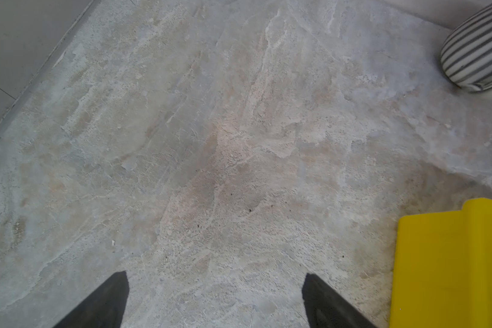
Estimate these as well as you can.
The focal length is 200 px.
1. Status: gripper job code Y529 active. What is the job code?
The job code is Y529.
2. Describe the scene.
The camera looks onto a grey, stone-patterned surface with light veins and a few dark specks. A bright yellow object sits at the lower right, and a rounded striped object is at the top right. Two dark gripper fingers reach in from the bottom edge.
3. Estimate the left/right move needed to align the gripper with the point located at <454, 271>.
right: 7.3 inches
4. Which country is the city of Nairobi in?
Nairobi is in Kenya.
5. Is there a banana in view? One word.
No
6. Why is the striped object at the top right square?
The striped object at the top right is actually rounded, not square.
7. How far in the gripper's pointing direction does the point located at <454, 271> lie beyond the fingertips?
approximately 1.7 inches
